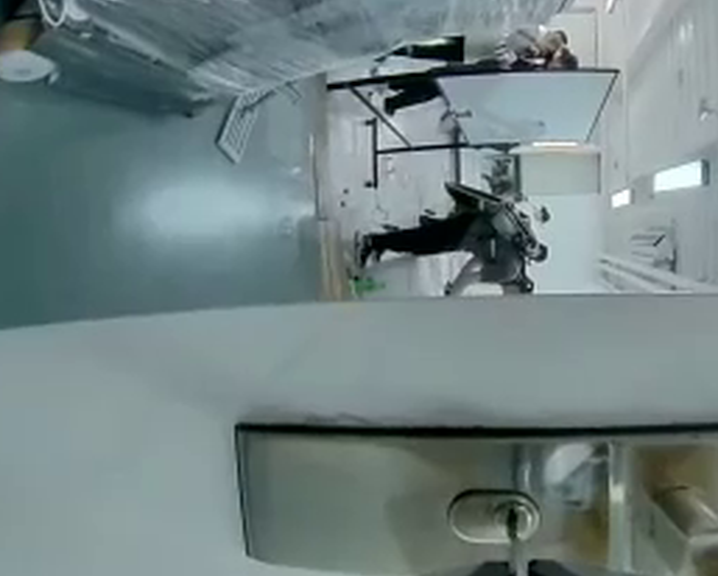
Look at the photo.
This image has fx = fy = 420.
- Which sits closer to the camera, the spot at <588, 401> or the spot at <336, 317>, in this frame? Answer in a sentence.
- The spot at <588, 401> is nearer the lens.
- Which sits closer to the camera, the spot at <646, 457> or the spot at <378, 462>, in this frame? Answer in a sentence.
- The spot at <646, 457> is nearer the lens.
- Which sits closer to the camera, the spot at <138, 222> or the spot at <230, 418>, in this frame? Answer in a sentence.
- The spot at <230, 418> is nearer the lens.
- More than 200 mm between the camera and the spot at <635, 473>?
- No.
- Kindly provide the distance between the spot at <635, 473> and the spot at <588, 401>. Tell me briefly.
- Around 38 mm, point to point.
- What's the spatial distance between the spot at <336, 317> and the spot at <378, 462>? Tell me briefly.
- About 70 mm apart.
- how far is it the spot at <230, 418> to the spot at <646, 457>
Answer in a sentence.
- They're about 200 mm apart.
